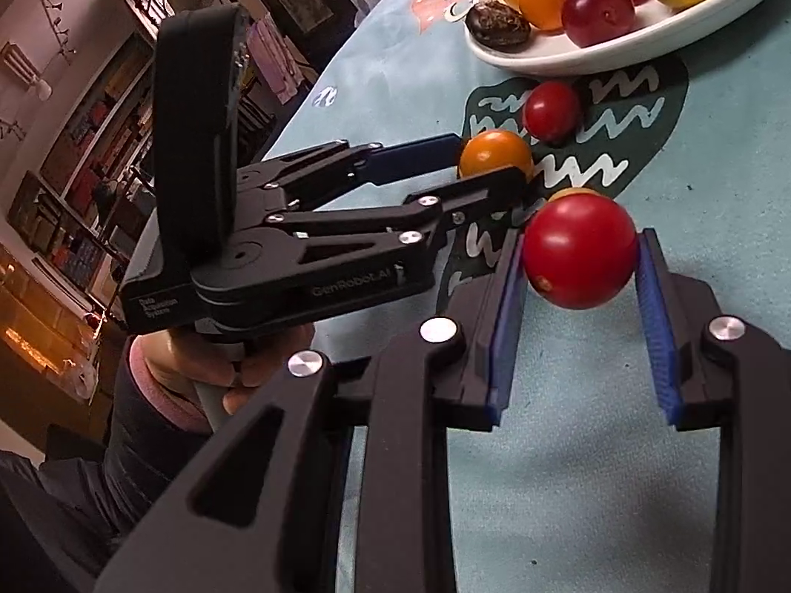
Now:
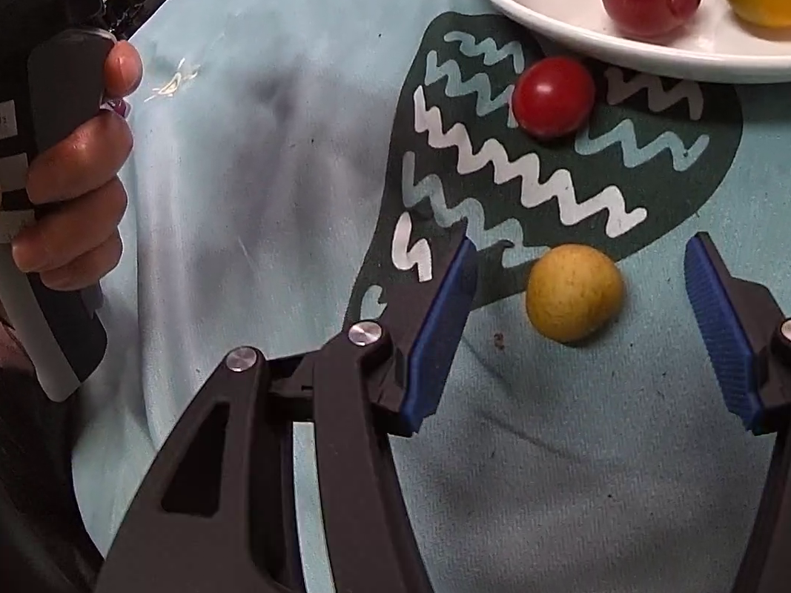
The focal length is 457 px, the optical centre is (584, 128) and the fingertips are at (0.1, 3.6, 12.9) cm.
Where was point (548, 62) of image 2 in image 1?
[538, 88]
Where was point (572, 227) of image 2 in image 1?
[580, 189]
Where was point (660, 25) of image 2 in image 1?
[609, 35]
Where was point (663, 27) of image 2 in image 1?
[612, 36]
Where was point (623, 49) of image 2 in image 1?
[583, 57]
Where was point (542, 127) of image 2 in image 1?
[548, 133]
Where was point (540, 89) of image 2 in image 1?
[536, 107]
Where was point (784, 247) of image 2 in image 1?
[728, 145]
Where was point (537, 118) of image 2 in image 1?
[541, 128]
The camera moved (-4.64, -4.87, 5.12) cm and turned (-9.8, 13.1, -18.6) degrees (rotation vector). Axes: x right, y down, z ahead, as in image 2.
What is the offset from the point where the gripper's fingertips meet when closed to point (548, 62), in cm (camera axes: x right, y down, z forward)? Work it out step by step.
In image 1: (538, 88)
Lens distortion: small
Corrected for the turn = (538, 88) rotated by (9.8, -13.1, 18.6) degrees = (456, -27)
Parallax in x = 456 - 548 = -92 px
Pixels from centre = 456 - 584 = -128 px
Depth = (focal length * move right - pixels from centre * move ahead) / parallax = (457 * (-4.64) - (-128) * 5.12) / (-92) = (-2120.48 - (-655.36)) / (-92) = -1465.12 / (-92) = 15.9 cm
Right of the camera = (x - centre x) * depth / focal length = (548 - 584) * 15.9 / 457 = -1.3 cm
Down from the camera = (y - centre y) * depth / focal length = (62 - 128) * 15.9 / 457 = -2.3 cm
Offset = (right, down, depth) - fingertips = (-1.3, -2.3, 15.9) - (0.1, 3.6, 12.9) = (-1.4, -5.9, 3.0) cm
If I closed now, would that point be between the fingertips? no
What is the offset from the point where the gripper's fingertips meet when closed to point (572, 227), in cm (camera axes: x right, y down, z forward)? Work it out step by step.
In image 1: (580, 189)
Lens distortion: small
Corrected for the turn = (580, 189) rotated by (9.8, -13.1, 18.6) degrees = (468, 90)
Parallax in y = 90 - 227 = -137 px
Pixels from centre = 90 - 128 = -38 px
Depth = (focal length * move down - pixels from centre * move ahead) / parallax = (457 * (-4.87) - (-38) * 5.12) / (-137) = (-2225.59 - (-194.56)) / (-137) = -2031.03 / (-137) = 14.8 cm
Right of the camera = (x - centre x) * depth / focal length = (572 - 584) * 14.8 / 457 = -0.4 cm
Down from the camera = (y - centre y) * depth / focal length = (227 - 128) * 14.8 / 457 = 3.2 cm
Offset = (right, down, depth) - fingertips = (-0.4, 3.2, 14.8) - (0.1, 3.6, 12.9) = (-0.5, -0.4, 1.9) cm
If I closed now, would that point be between the fingertips? no
